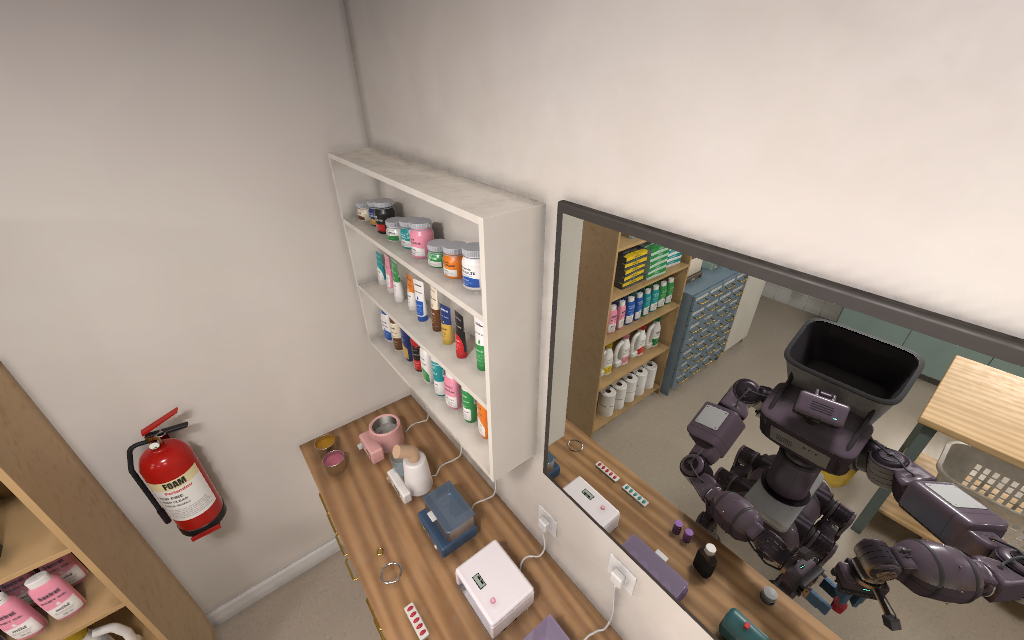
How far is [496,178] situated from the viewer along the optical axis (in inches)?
37.83

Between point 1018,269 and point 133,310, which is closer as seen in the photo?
point 1018,269

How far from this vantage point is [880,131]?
427 millimetres

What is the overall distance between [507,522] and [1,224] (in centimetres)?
166.3

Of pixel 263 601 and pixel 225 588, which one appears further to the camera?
pixel 263 601

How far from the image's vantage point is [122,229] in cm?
117.5

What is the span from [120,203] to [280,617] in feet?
6.272

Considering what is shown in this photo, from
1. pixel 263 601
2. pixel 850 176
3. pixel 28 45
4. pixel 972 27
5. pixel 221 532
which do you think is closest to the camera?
pixel 972 27

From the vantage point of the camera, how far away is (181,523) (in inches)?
58.22

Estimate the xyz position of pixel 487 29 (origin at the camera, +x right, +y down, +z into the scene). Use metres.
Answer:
(-0.049, -0.579, 0.825)

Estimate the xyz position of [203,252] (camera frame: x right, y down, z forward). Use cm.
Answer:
(-98.1, -21.5, 131.6)

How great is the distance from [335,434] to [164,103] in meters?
1.347

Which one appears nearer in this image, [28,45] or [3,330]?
[28,45]

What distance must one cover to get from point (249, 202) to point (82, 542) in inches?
42.44

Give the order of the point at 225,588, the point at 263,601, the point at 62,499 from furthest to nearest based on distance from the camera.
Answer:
the point at 263,601 → the point at 225,588 → the point at 62,499

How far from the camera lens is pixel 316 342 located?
5.505ft

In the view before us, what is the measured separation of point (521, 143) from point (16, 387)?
153.2cm

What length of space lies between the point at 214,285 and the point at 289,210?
34.7 cm

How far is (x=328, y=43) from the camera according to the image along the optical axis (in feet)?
4.252

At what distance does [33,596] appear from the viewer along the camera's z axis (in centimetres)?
115.8

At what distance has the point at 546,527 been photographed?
130.7 cm

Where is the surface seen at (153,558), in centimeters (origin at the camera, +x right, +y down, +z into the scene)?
(-136.4, 90.8, 157.5)

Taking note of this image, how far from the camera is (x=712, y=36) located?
0.519 m
